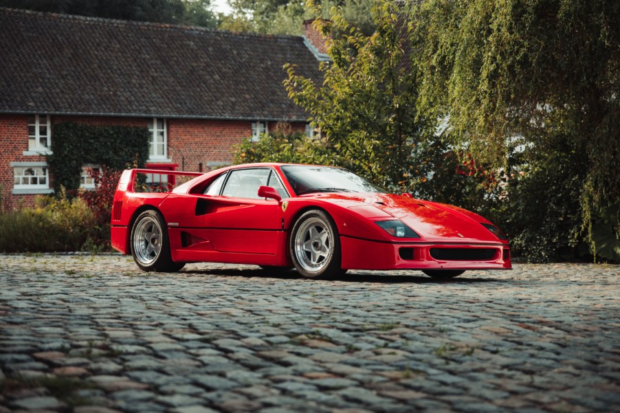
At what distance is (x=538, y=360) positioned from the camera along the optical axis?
15.8 ft

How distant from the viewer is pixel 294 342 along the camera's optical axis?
5.25 m

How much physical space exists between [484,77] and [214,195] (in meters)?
4.19

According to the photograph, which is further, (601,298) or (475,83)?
(475,83)

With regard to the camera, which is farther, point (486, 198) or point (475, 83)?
point (486, 198)

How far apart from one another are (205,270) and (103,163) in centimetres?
2666

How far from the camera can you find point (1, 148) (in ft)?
116

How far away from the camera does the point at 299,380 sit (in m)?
4.27

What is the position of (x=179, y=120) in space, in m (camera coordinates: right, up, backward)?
(-5.76, 3.78, -38.78)

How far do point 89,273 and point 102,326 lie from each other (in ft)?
17.3

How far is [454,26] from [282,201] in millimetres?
5037

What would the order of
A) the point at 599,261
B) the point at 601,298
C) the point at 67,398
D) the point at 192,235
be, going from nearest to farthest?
the point at 67,398, the point at 601,298, the point at 192,235, the point at 599,261

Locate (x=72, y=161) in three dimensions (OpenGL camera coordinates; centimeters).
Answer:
(-966, 185, -3591)

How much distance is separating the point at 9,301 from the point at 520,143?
8.70 meters

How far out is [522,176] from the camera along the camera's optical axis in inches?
563

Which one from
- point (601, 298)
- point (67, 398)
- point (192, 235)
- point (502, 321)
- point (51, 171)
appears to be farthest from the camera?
point (51, 171)

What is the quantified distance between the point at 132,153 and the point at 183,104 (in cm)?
306

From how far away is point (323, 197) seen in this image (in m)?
9.68

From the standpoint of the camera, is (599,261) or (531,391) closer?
(531,391)

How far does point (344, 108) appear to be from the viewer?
52.5 feet

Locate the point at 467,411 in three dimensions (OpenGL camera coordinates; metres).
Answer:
(0.66, -0.86, -3.70)

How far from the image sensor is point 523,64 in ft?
39.7

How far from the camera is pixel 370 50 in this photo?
16.1 meters
